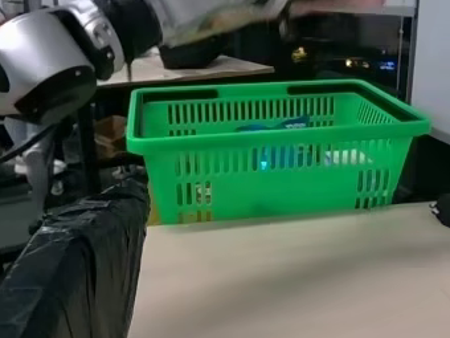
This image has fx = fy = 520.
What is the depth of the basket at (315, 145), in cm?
65.9
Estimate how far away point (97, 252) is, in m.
0.073
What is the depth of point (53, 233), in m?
0.073
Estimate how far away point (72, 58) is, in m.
0.358
